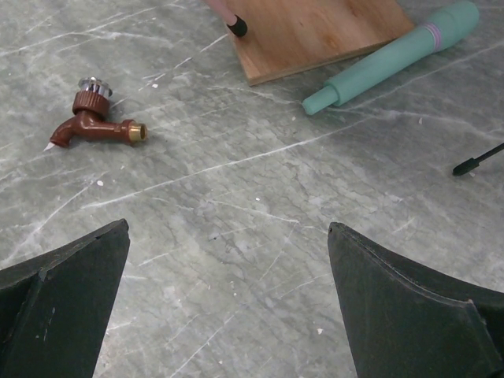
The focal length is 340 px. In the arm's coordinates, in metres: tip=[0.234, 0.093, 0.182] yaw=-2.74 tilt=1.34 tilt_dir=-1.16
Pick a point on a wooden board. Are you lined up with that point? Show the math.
Wooden board: at (309, 31)
Where the gripper would land if lowered straight down: (248, 297)
Gap right in the picture ≈ 0.083 m
Gap up in the picture ≈ 0.320 m
Picture right, in the arm's axes = (cos(yaw), sin(yaw)) = (cos(-2.74), sin(-2.74)) = (-0.920, -0.391)
Picture up, in the arm's axes = (-sin(yaw), cos(yaw)) = (0.391, -0.920)
Move = gap right × picture right + gap up × picture up = 0.083 × (-0.920, -0.391) + 0.320 × (0.391, -0.920) = (0.049, -0.327) m
Target = tip + move = (0.234, 0.093) + (0.049, -0.327) = (0.283, -0.234) m
Distance to move = √(0.049² + (-0.327)²) = 0.331 m
Lined up (within 0.02 m)? 0.331 ≥ 0.02, so no
